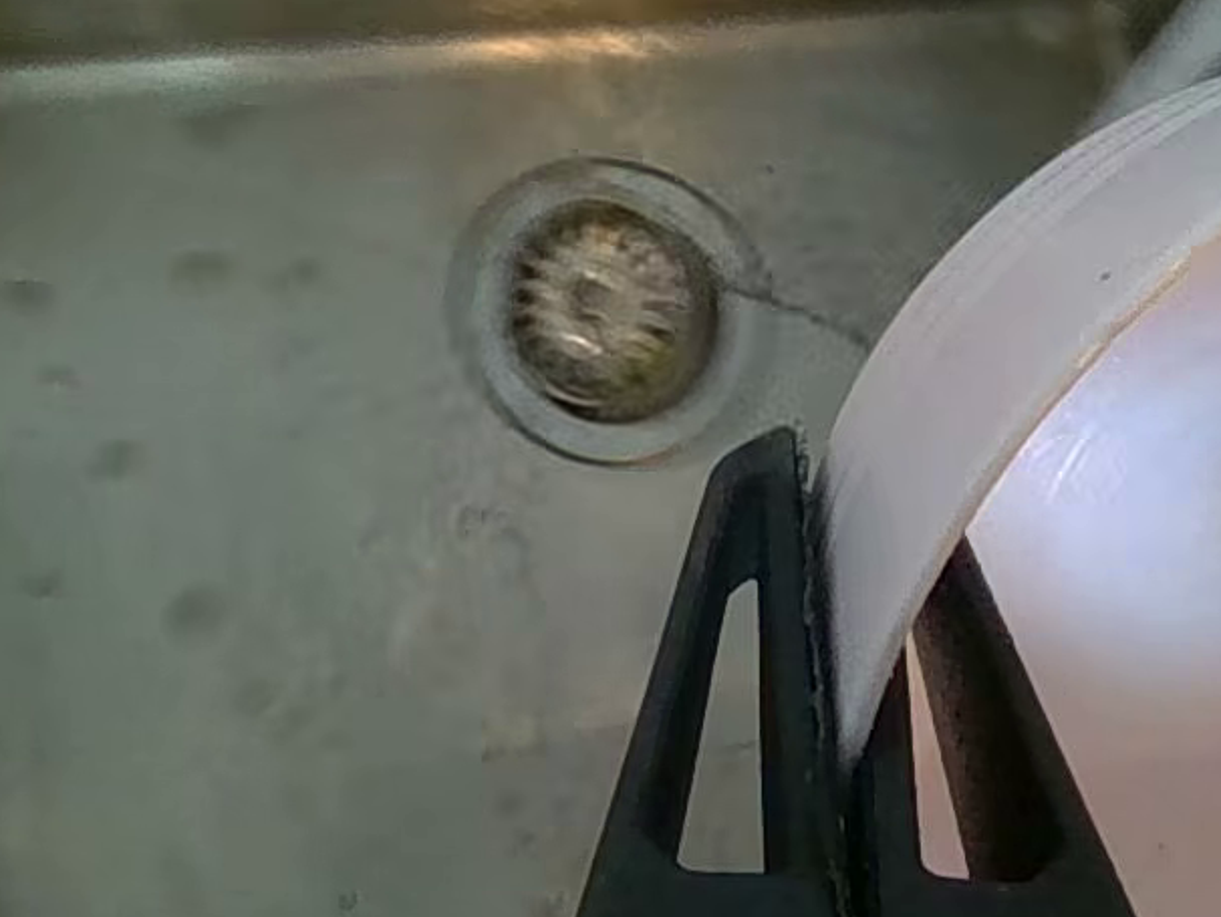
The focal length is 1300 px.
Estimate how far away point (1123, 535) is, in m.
0.175
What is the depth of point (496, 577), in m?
0.472
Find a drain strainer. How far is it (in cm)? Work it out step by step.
Location: (607, 260)
Opposite edges: (530, 172), (689, 436)
Size in pixels = √((689 − 530)² + (436 − 172)²) = 308 px
Physical size ≈ 11.6 cm
Depth = focal length × physical size ÷ size in pixels = 1300 × 11.6 ÷ 308 = 49.0 cm
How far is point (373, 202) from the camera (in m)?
0.473
